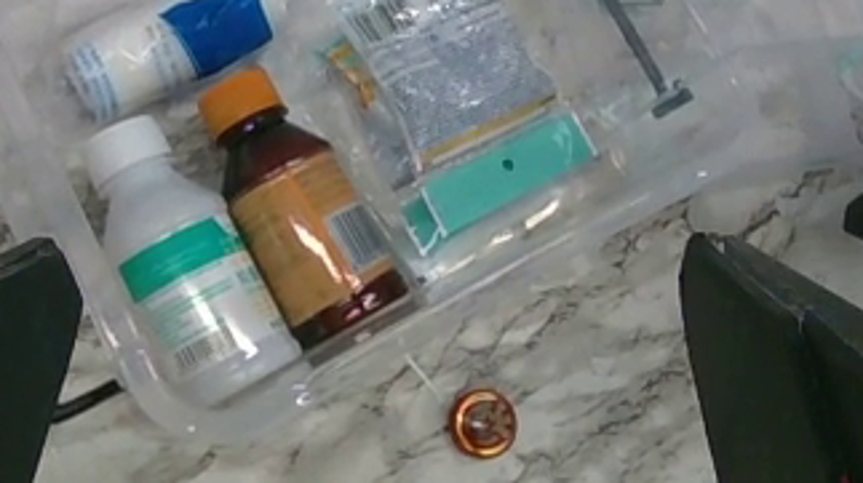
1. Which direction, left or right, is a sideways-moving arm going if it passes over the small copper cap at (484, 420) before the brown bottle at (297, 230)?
left
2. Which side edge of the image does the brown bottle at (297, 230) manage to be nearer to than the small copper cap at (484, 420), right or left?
left
